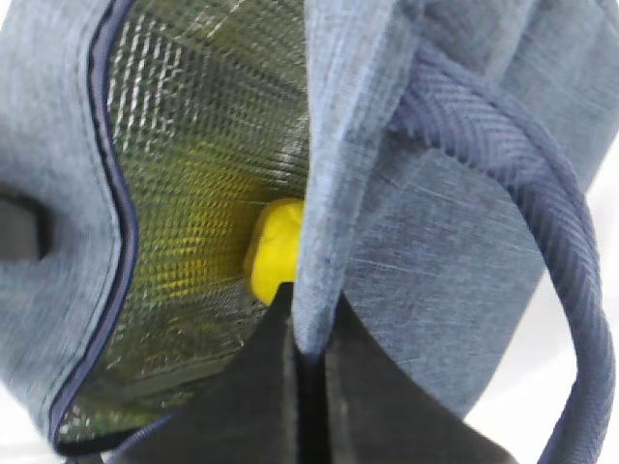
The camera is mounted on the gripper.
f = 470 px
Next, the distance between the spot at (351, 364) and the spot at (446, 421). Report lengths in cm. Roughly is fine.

Roughly 2 cm in a straight line.

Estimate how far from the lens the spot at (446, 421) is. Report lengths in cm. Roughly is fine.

6 cm or so.

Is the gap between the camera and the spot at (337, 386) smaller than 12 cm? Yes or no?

yes

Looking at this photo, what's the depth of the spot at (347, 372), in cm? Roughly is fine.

I'd say 8 cm.

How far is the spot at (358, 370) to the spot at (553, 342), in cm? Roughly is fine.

I get 22 cm.

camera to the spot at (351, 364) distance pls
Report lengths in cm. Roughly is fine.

8 cm or so.

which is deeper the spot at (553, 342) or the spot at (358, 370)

The spot at (553, 342) sits farther back.

